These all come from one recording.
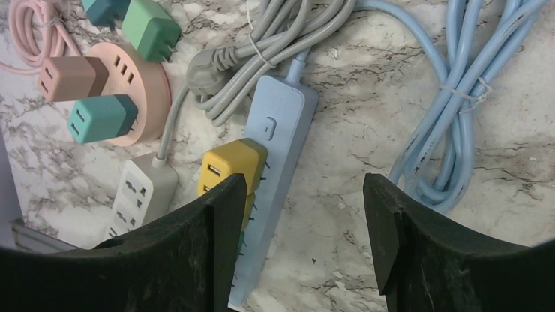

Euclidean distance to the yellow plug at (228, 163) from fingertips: 9.2 cm.
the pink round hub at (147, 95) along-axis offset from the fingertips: 15.2 cm.
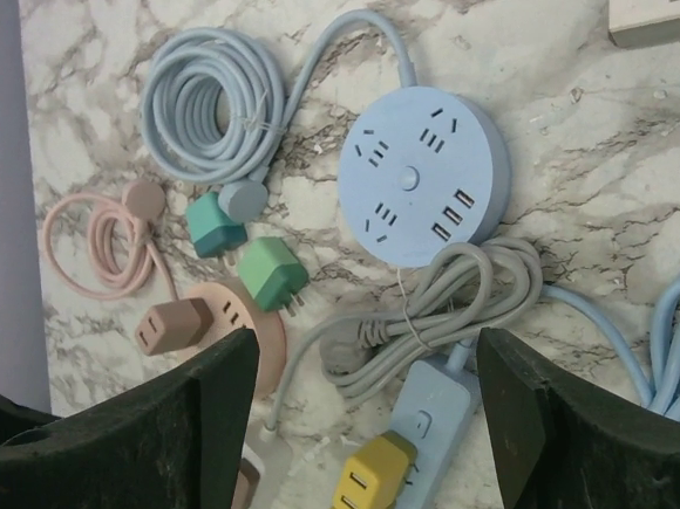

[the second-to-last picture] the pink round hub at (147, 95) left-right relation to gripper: Left.
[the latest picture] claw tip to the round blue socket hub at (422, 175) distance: 17.2 cm.
